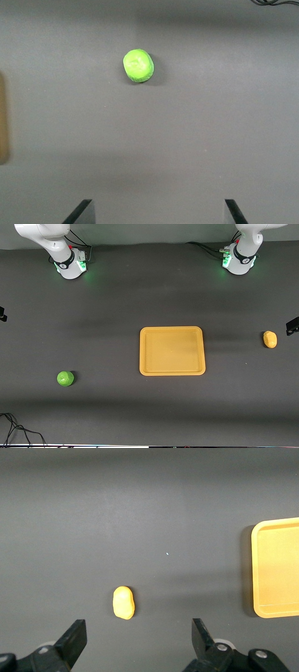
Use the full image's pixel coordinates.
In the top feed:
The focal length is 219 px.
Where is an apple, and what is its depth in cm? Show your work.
Position in the image: (138, 66)
Edge pixels: (130, 50), (145, 80)
Size in pixels = √((145 - 130)² + (80 - 50)²) = 34 px
Actual size ≈ 7.5 cm
Distance from the camera = focal length × actual size / size in pixels = 219 × 7.5 / 34 = 48.3 cm
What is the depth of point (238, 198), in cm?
60.7
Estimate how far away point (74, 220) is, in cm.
12.1
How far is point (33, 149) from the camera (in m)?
0.592
